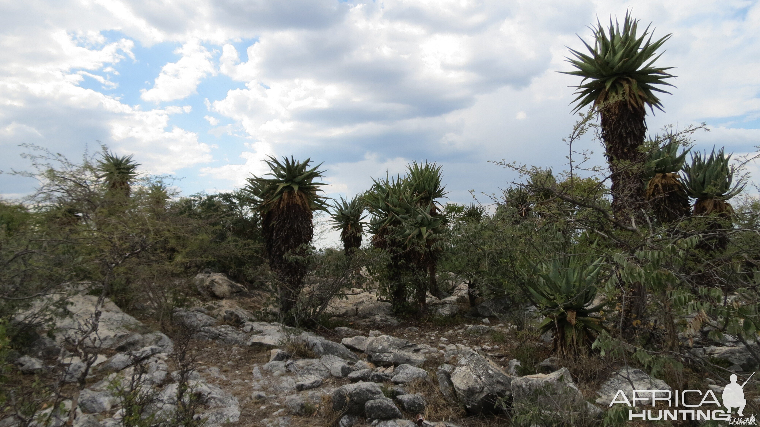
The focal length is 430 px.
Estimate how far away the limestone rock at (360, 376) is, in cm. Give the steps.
Endpoints: (347, 376), (370, 374)
Actual size ≈ 36.8 cm
Size in the image = √((370 - 347)² + (376 - 374)²) = 23 px
Depth = focal length × actual size / size in the image = 430 × 36.8 / 23 = 688.0 cm
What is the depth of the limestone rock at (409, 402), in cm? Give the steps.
Endpoints: (397, 403), (426, 402)
Actual size ≈ 36.3 cm
Size in the image = √((426 - 397)² + (403 - 402)²) = 29 px
Depth = focal length × actual size / size in the image = 430 × 36.3 / 29 = 538.2 cm
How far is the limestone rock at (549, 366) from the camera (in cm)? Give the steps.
Endpoints: (537, 370), (559, 361)
Actual size ≈ 38.3 cm
Size in the image = √((559 - 537)² + (370 - 361)²) = 24 px
Depth = focal length × actual size / size in the image = 430 × 38.3 / 24 = 686.2 cm
